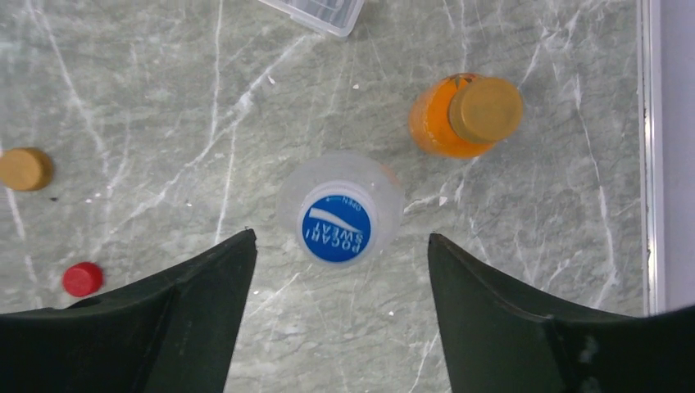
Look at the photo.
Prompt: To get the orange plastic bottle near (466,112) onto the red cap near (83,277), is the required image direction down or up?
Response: down

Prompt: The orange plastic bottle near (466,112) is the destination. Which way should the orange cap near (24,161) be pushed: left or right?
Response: right

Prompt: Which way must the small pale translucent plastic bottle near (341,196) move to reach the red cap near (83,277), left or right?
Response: left

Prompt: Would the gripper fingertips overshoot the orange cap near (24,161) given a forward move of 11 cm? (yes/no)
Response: no

